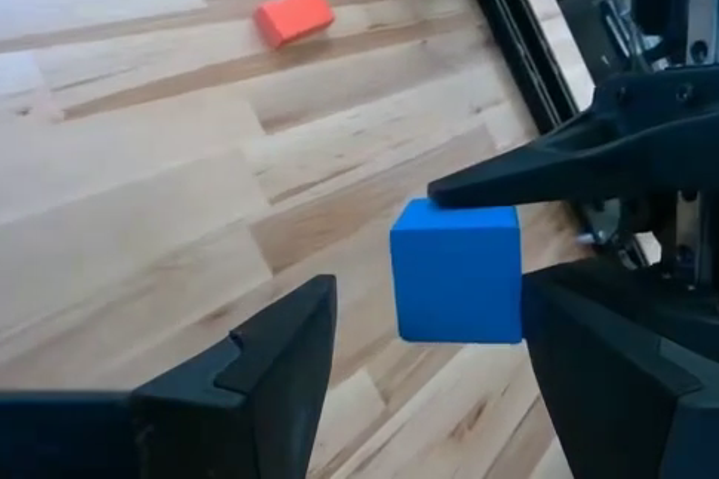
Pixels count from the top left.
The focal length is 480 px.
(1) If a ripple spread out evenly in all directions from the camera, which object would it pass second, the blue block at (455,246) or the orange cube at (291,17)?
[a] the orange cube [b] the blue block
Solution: a
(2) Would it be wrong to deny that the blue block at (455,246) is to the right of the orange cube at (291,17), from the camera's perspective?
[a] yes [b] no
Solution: a
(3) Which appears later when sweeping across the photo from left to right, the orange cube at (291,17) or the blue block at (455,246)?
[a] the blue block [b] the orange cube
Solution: a
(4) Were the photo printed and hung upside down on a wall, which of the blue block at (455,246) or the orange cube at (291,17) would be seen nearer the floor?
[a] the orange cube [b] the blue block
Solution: a
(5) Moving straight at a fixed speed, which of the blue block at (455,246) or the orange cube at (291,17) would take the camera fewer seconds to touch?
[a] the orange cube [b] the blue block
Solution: b
